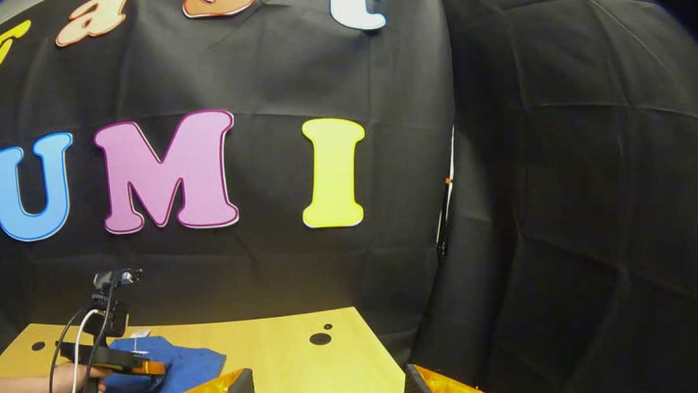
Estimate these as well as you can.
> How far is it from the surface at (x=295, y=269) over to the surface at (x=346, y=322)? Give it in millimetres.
212 mm or so.
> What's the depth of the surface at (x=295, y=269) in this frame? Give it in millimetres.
751 mm or so.
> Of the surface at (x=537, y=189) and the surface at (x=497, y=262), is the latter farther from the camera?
yes
